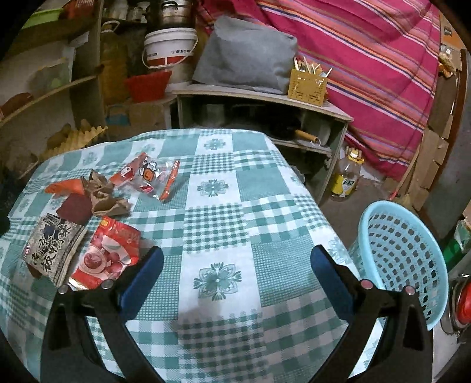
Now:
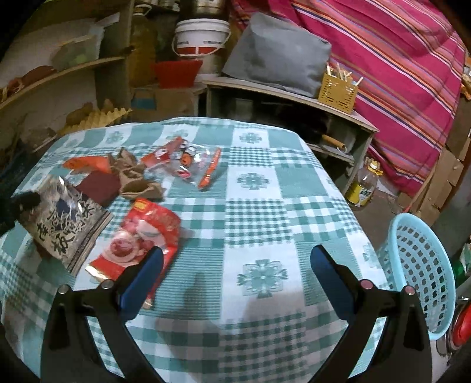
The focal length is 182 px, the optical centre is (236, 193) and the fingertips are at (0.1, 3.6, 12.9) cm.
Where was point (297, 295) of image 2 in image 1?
[252, 296]
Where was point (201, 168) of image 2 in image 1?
[162, 182]
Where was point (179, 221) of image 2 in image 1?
[139, 234]
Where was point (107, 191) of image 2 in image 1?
[81, 211]
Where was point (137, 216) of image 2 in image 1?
[102, 233]
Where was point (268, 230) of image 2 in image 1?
[224, 234]
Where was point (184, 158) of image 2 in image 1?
[146, 174]
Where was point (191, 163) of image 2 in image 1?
[153, 177]
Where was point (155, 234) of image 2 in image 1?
[117, 247]
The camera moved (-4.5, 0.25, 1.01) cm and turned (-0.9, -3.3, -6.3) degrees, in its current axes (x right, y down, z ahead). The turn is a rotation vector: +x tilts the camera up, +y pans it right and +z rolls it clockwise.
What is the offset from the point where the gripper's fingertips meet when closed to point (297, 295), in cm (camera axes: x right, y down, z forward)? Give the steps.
Same point in image 1: (252, 296)
Lens distortion: too large to triangulate
Depth by eye ≈ 14.8 cm
Right of the camera ≈ 5.9 cm
Down from the camera ≈ 9.8 cm
Offset = (right, down, depth) - fingertips = (5.9, 9.8, 14.8) - (0.1, 3.6, 12.9) = (5.8, 6.2, 1.9) cm
Would the fingertips close on that exact spot? no
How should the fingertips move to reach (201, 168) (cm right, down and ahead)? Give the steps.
Same point in image 1: (162, 182)
Lens distortion: too large to triangulate
Depth by eye ≈ 25.6 cm
Right of the camera ≈ -5.1 cm
Down from the camera ≈ -3.5 cm
Offset = (right, down, depth) - fingertips = (-5.1, -3.5, 25.6) - (0.1, 3.6, 12.9) = (-5.2, -7.1, 12.7) cm
Would the fingertips close on that exact spot? no
